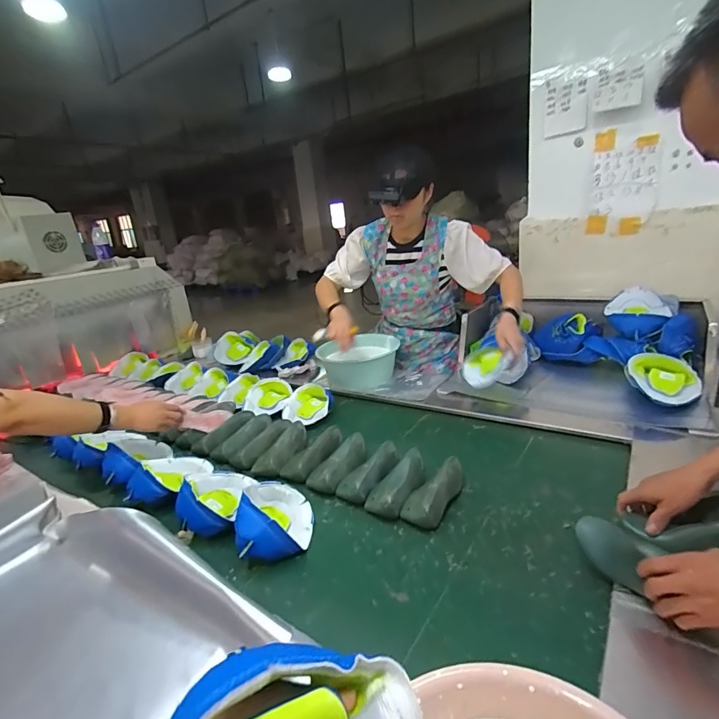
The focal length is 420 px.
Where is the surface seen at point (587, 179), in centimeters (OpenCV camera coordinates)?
(84.0, -66.3, 153.8)

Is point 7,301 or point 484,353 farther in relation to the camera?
point 7,301

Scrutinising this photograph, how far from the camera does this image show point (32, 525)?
0.82m

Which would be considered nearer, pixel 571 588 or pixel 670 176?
pixel 571 588

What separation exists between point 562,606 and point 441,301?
1.11m

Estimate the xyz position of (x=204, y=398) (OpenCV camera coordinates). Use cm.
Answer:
(-54.6, 13.7, 147.1)

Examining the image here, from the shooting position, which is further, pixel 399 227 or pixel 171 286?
pixel 171 286

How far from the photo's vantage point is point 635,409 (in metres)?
1.14

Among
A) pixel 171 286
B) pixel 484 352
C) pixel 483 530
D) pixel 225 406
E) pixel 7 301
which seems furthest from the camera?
pixel 171 286

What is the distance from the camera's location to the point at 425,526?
82.4 centimetres

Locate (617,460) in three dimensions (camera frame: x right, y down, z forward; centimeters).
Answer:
(60.3, 23.6, 97.5)

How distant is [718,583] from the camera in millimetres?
486

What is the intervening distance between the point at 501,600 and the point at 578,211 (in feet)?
4.75

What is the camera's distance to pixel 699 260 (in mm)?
1402

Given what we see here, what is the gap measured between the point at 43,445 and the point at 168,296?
1.07 meters

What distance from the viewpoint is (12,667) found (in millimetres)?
624

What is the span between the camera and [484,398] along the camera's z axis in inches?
52.93

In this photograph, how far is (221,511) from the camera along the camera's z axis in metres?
0.88

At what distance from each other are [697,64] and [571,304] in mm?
1322

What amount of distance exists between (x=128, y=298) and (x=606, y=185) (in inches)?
82.91

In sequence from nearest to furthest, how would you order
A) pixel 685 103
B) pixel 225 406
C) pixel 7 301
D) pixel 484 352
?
pixel 685 103
pixel 484 352
pixel 225 406
pixel 7 301

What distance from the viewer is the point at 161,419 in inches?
44.41

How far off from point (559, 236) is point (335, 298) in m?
0.90
